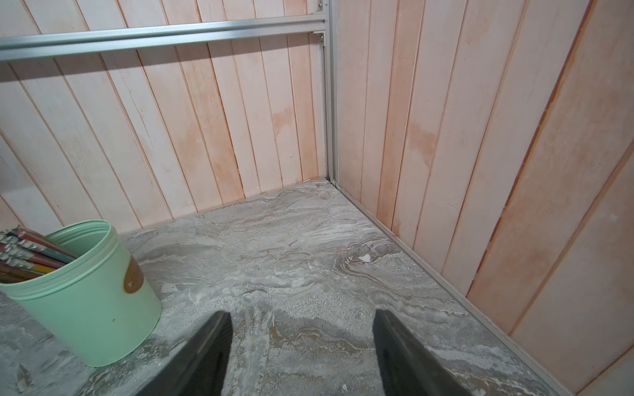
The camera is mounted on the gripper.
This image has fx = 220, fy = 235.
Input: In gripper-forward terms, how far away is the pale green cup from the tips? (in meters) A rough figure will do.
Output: 0.11 m
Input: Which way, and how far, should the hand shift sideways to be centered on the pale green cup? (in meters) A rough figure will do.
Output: 0.25 m left
